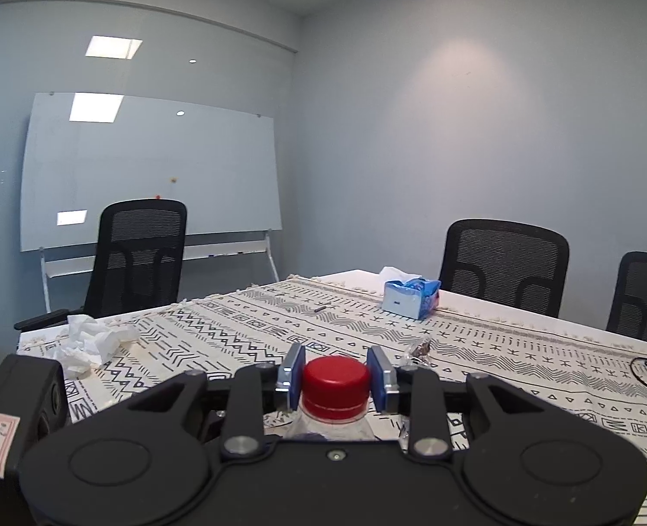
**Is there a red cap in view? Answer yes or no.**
Yes.

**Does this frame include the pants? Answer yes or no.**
No.

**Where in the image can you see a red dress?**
No red dress in view.

